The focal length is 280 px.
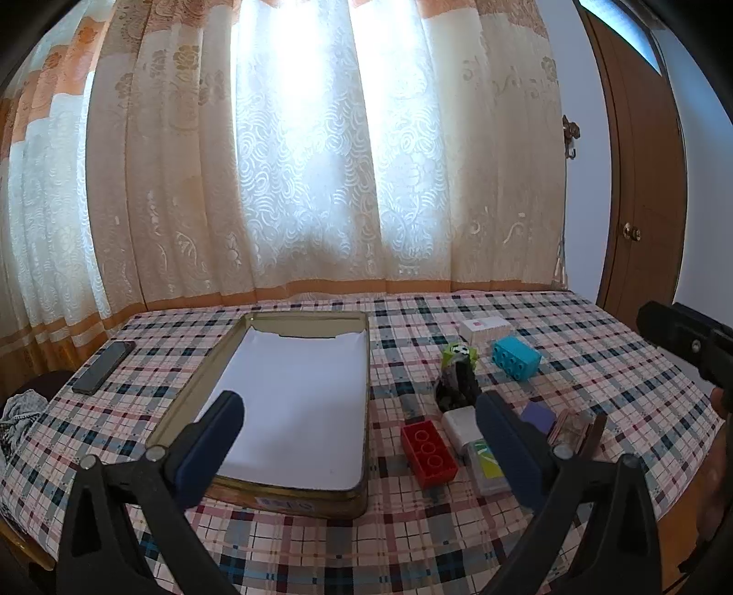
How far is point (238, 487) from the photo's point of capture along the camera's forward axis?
165 mm

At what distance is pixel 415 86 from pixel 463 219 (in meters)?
0.299

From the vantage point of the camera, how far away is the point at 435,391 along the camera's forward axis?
0.960 ft

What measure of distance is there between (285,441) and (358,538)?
0.124m

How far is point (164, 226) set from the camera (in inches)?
19.15

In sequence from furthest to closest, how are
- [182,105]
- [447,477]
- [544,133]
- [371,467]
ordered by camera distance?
1. [544,133]
2. [182,105]
3. [371,467]
4. [447,477]

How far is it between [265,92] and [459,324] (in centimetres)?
58.0

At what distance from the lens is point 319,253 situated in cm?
57.9

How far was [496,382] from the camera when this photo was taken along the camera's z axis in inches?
13.10

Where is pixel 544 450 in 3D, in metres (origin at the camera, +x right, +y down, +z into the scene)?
(0.056, 0.041, 0.062)

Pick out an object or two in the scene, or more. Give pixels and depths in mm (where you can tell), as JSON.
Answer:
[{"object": "dark phone", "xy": [104, 367]}, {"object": "brown door", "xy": [642, 192]}, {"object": "red brick", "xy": [429, 452], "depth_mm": 230}, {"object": "gold metal tray", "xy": [365, 393]}]

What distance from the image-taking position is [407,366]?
37.8 centimetres

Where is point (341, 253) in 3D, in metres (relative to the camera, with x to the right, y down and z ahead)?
(-0.034, -0.123, 0.567)

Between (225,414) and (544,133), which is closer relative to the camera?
(225,414)

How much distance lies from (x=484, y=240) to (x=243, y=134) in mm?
549

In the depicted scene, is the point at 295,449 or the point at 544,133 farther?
the point at 544,133

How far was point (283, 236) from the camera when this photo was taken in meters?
0.551

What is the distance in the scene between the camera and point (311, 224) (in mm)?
557
